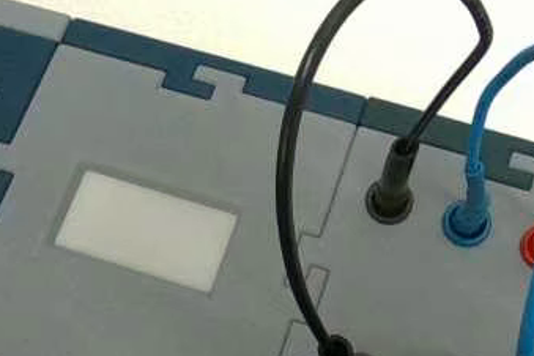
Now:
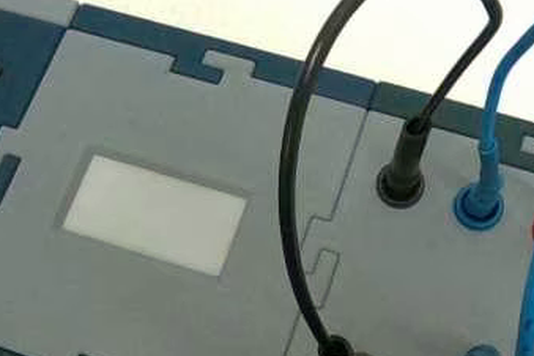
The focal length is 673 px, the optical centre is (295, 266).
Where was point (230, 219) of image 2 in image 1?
[221, 235]
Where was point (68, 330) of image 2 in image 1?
[61, 345]
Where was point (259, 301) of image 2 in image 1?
[249, 317]
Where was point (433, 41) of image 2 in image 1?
[426, 50]
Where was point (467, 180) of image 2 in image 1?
[454, 197]
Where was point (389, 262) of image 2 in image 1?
[378, 278]
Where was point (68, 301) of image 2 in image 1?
[61, 317]
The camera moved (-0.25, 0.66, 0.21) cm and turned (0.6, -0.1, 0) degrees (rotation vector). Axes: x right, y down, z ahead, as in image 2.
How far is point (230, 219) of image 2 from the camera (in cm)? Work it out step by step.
Match in image 1: (221, 235)
Lens distortion: small
With the camera's turn undone = (221, 235) rotated by (-0.6, 0.1, 0) degrees = (222, 242)
Disparity in y = 242 - 219 = 23 px
Pixels from centre = 242 - 266 = -24 px
Depth = (focal length * move down - pixels from centre * move ahead) / disparity = (673 * 0.66 - (-24) * 0.21) / 23 = (444.18 - (-5.04)) / 23 = 449.22 / 23 = 19.5 cm
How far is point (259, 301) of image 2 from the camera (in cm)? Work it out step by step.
Match in image 1: (249, 317)
Lens distortion: small
With the camera's turn undone = (249, 317) rotated by (-0.6, 0.1, 0) degrees = (250, 324)
Disparity in y = 324 - 301 = 23 px
Pixels from centre = 324 - 266 = 58 px
Depth = (focal length * move down - pixels from centre * move ahead) / disparity = (673 * 0.66 - 58 * 0.21) / 23 = (444.18 - 12.18) / 23 = 432 / 23 = 18.8 cm
